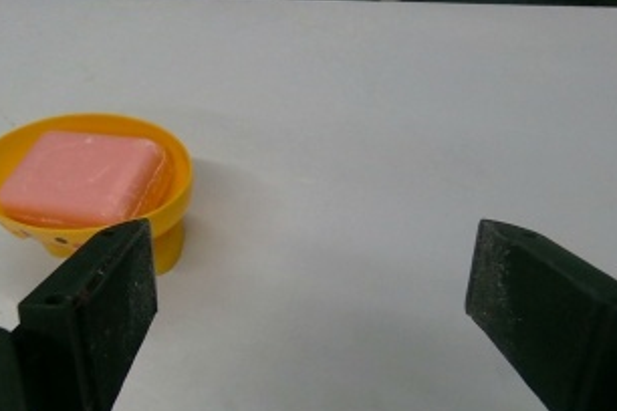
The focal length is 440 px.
(1) How long would the pink soap be if I held it up to a ruler?
Options: 16 centimetres | 4 centimetres | 8 centimetres | 31 centimetres
Solution: 8 centimetres
(2) Tell me how far into the scene the pink soap sits, measured from the camera.
Options: 30 centimetres | 21 centimetres
Solution: 21 centimetres
